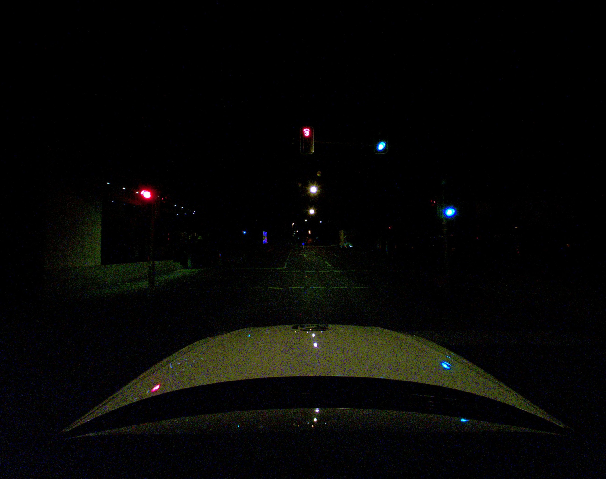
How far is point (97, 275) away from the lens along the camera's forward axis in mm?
7171

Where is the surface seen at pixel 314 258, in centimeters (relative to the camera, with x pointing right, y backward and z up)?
(63, -1972, -171)

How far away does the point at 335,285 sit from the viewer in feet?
24.9

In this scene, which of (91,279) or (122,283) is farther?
(122,283)

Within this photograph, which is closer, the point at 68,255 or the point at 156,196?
the point at 68,255

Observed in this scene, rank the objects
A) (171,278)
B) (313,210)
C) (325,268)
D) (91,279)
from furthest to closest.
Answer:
(313,210)
(325,268)
(171,278)
(91,279)

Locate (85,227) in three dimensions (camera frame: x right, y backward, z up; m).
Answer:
(-6.69, -6.84, 0.31)

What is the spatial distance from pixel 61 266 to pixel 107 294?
1.38 meters

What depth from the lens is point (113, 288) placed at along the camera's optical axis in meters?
7.10

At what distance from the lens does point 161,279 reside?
8750 mm

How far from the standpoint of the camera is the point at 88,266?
6.92 meters

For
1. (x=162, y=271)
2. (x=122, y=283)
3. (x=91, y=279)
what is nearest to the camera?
(x=91, y=279)

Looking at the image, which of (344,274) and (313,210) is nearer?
(344,274)

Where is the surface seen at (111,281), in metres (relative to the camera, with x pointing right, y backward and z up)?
(-6.66, -7.73, -1.47)

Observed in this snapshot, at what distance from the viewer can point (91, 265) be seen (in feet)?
23.0

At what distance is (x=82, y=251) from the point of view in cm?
674

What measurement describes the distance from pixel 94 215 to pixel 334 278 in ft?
27.3

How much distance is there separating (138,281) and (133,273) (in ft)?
2.01

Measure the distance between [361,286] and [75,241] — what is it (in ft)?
28.4

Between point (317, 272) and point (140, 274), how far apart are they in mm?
7339

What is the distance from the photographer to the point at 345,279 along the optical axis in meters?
8.85

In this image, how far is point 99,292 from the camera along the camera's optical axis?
661cm

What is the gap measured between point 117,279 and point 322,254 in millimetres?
18047
